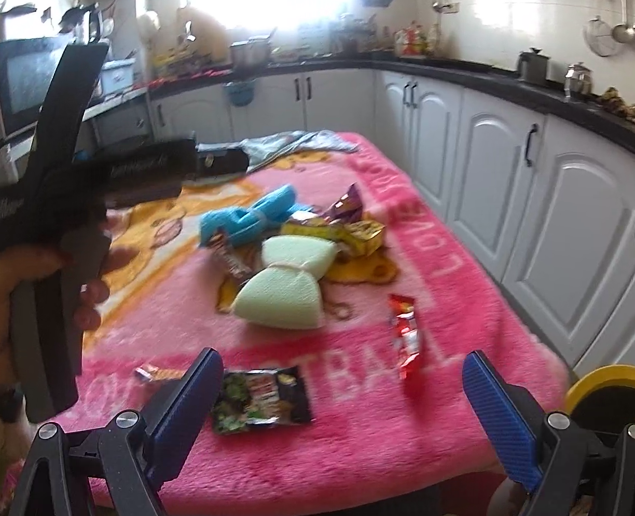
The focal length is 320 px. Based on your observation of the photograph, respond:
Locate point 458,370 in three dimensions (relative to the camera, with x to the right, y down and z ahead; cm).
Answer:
(11.9, 9.5, 23.9)

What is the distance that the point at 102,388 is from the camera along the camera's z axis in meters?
0.239

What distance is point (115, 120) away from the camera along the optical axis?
4.623 ft

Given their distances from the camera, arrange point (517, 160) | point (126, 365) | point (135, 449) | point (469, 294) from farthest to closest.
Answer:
point (517, 160)
point (469, 294)
point (126, 365)
point (135, 449)

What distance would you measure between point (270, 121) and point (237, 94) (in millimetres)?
245

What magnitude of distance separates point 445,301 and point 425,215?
17.5 cm

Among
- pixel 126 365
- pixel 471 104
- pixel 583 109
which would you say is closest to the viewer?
pixel 126 365

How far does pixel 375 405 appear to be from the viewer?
0.226 m

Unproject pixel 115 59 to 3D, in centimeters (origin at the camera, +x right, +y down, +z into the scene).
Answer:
(-122.7, -117.7, 132.9)

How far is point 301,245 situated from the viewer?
34.4 cm

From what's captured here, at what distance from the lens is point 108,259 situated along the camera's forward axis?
0.167m

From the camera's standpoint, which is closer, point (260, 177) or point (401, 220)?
point (401, 220)

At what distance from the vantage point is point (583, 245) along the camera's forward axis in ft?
1.907

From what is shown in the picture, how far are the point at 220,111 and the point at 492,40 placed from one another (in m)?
1.545

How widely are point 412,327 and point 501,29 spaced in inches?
69.60

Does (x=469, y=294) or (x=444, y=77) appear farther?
(x=444, y=77)

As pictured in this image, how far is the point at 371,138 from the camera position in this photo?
5.967 feet

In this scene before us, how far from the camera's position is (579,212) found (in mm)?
578

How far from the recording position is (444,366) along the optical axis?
24.5cm

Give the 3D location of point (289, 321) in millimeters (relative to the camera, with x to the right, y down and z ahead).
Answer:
(-25, 56, 277)

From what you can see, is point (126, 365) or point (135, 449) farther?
point (126, 365)

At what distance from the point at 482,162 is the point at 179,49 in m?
1.797

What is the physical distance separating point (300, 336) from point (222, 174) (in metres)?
0.167
